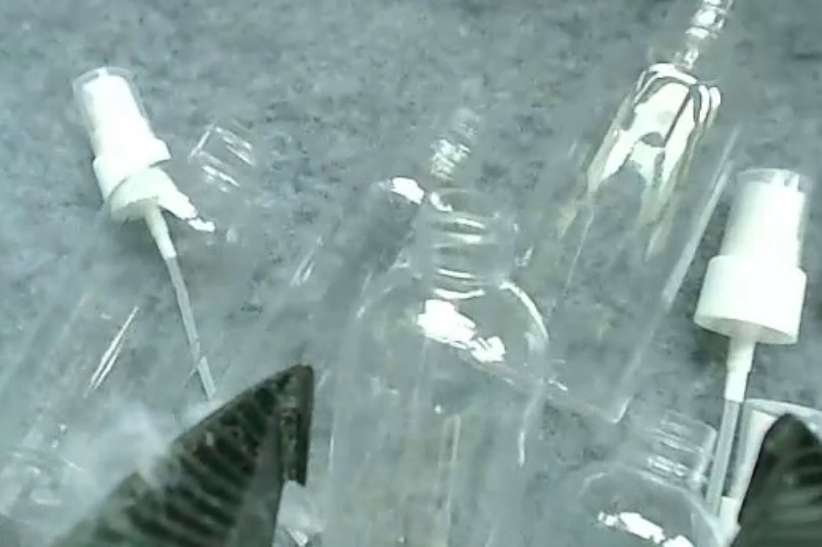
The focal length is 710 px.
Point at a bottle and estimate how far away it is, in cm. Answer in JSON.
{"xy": [438, 378], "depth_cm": 19.8}
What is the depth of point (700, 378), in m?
0.19
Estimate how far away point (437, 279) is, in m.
0.20
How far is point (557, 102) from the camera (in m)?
0.21
